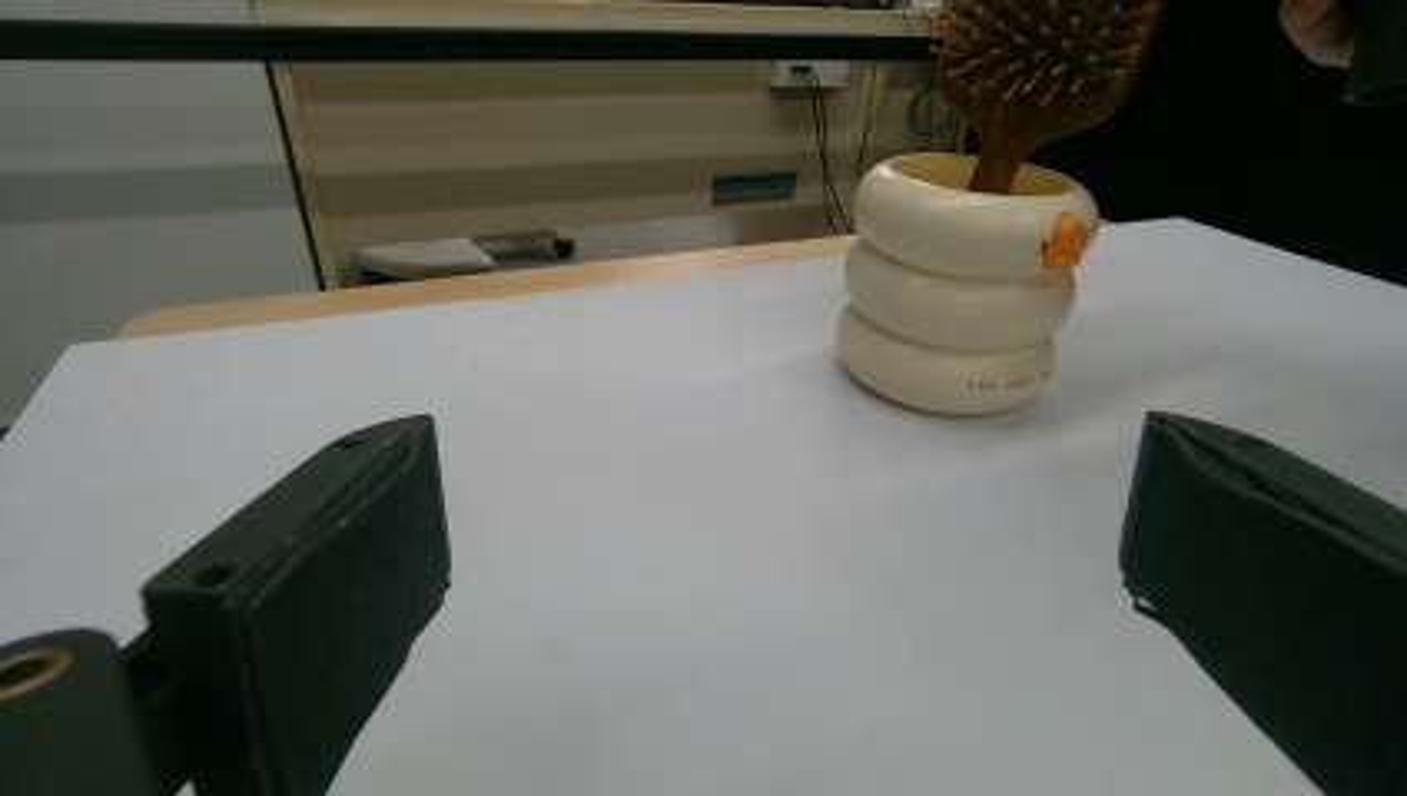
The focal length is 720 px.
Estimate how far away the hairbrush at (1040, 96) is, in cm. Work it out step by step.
Actual span ~ 7.1 cm
Endpoints: (944, 96), (1126, 96)
Span in the image = 1126 - 944 = 182 px
Depth = focal length * actual span / span in the image = 720 * 7.1 / 182 = 28.1 cm
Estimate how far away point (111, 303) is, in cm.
117.8
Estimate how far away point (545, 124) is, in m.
1.367
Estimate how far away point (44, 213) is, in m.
1.087
